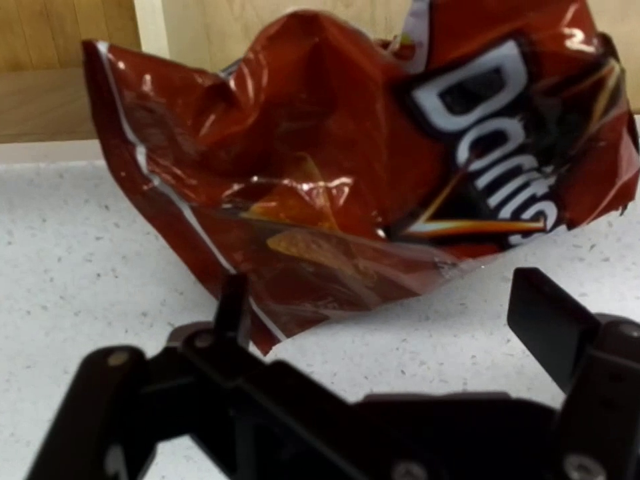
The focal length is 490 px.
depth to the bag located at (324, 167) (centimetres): 13.0
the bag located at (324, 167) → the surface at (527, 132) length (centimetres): 5.0
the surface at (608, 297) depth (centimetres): 20.2
